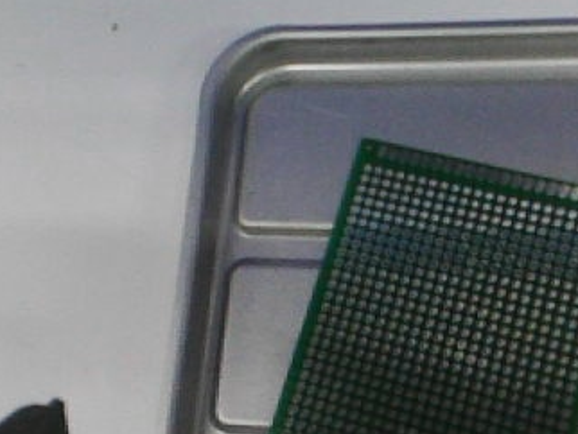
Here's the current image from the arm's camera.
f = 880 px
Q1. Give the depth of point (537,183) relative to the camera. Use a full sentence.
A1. Point (537,183) has a depth from the camera of 195 millimeters.

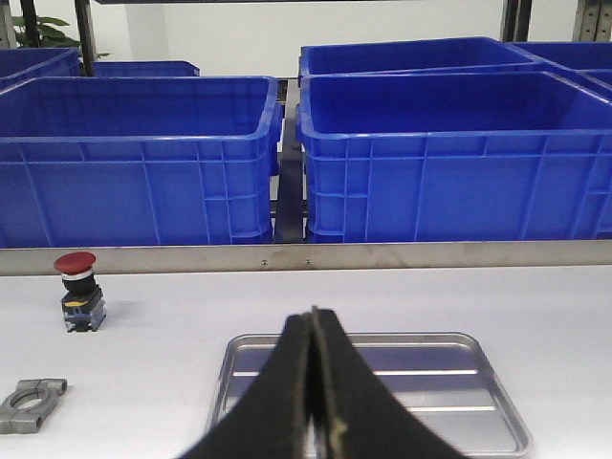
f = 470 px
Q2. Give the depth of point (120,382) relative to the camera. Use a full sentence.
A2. Point (120,382) has a depth from the camera of 418 millimeters.

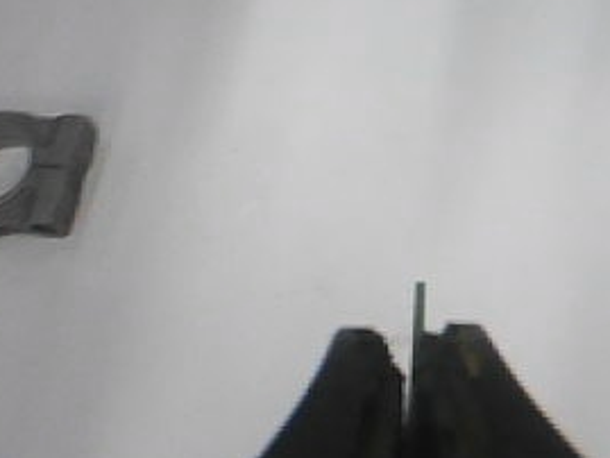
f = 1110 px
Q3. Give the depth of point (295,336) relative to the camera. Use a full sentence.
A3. Point (295,336) has a depth from the camera of 323 millimeters.

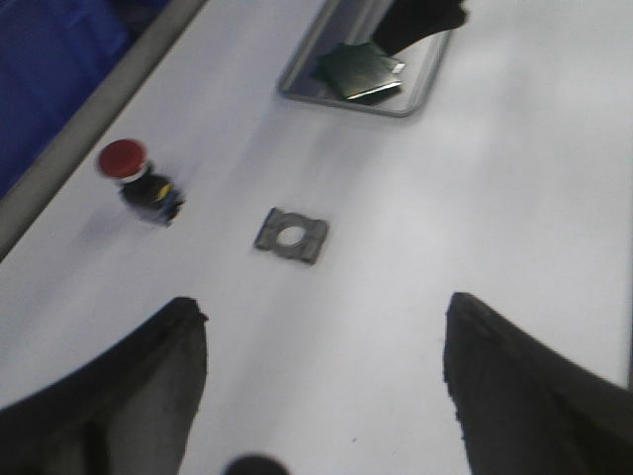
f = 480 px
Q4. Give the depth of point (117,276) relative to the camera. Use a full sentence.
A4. Point (117,276) has a depth from the camera of 405 millimeters.

